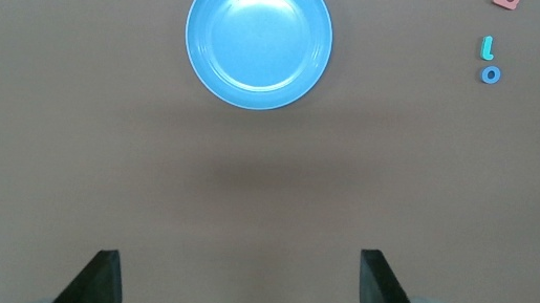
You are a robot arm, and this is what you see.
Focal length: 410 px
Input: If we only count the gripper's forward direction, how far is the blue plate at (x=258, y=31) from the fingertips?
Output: The blue plate at (x=258, y=31) is 0.41 m ahead.
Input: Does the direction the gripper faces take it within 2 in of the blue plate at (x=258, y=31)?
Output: No.
